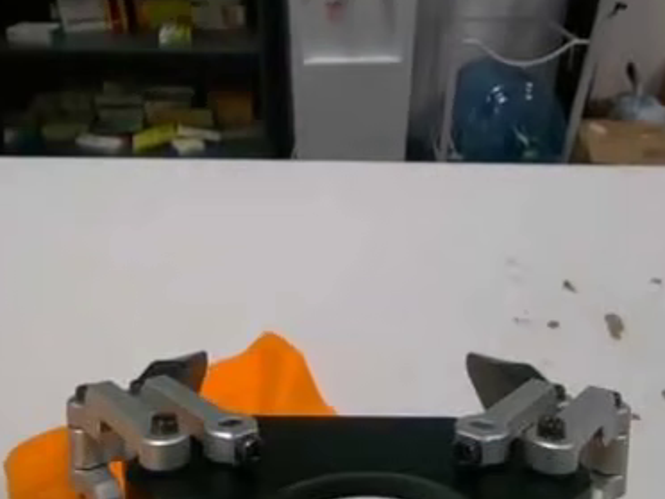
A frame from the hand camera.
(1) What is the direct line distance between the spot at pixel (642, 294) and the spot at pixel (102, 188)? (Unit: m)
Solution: 0.329 m
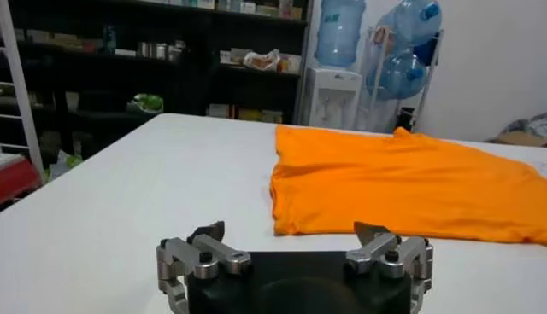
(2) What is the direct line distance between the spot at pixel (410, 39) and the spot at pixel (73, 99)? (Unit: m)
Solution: 2.173 m
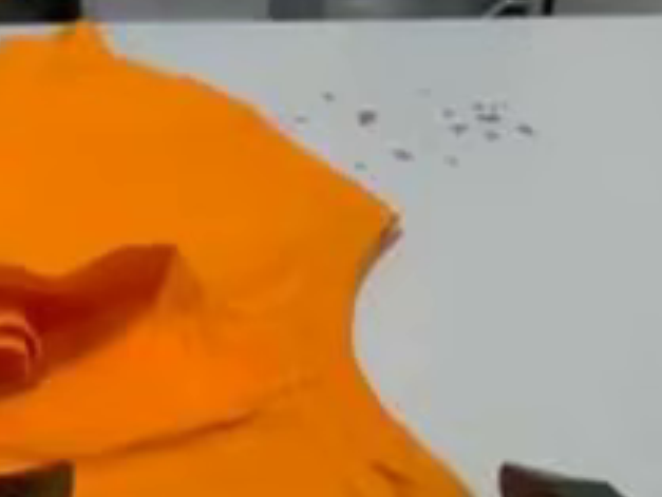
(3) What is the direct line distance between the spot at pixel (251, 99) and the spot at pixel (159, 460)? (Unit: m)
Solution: 0.254 m
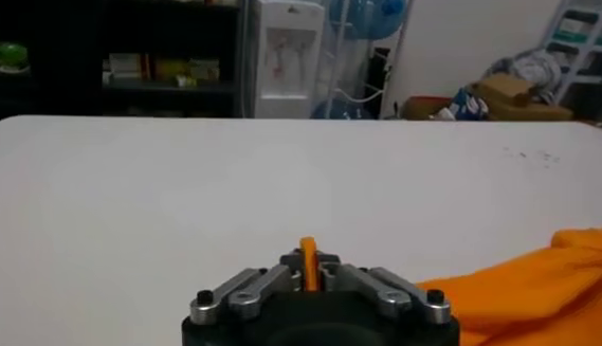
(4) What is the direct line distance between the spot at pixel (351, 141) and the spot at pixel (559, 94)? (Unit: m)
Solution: 2.397 m
